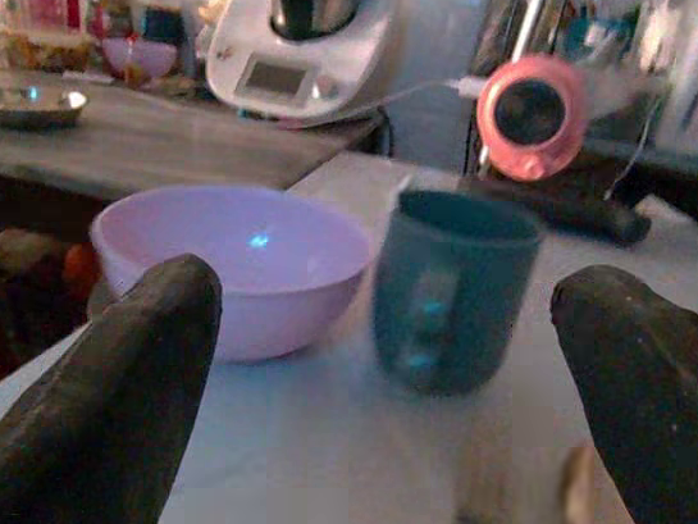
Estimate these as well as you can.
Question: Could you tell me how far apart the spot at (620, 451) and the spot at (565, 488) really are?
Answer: Roughly 152 millimetres

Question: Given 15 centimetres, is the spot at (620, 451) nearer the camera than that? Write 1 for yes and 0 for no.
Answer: 1

